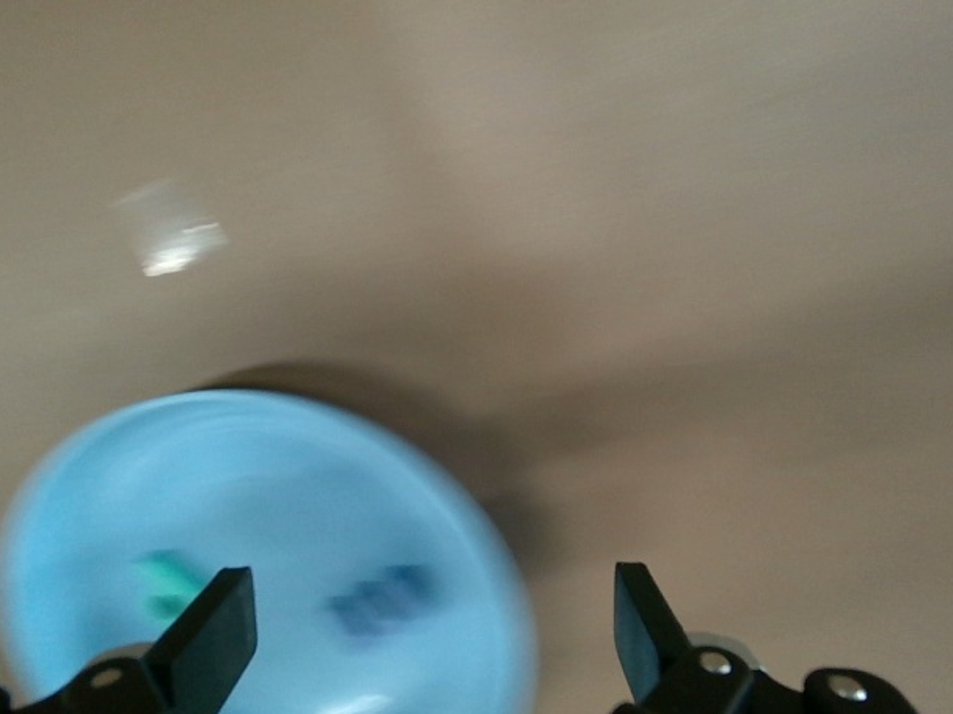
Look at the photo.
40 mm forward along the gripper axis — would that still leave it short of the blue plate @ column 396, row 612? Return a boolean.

True

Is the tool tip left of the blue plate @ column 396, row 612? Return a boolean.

False

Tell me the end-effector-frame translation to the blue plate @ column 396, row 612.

21 mm to the left; 49 mm down; 69 mm forward

